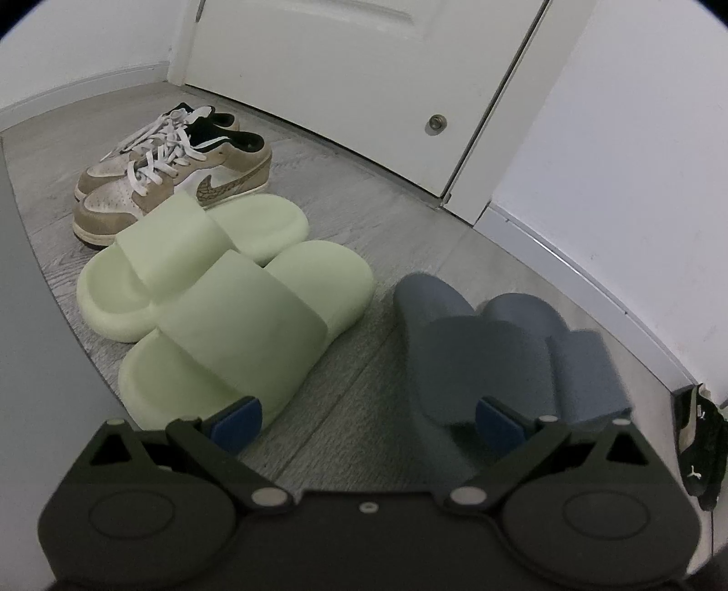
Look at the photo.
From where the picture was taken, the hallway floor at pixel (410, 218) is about 49.4 cm away.
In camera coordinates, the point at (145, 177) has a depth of 26.7 cm.
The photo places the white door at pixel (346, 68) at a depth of 50.1 cm.
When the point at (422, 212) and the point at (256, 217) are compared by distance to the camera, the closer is the point at (256, 217).
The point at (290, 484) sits 19.6 cm from the camera.
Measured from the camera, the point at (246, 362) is 19.0 cm away.
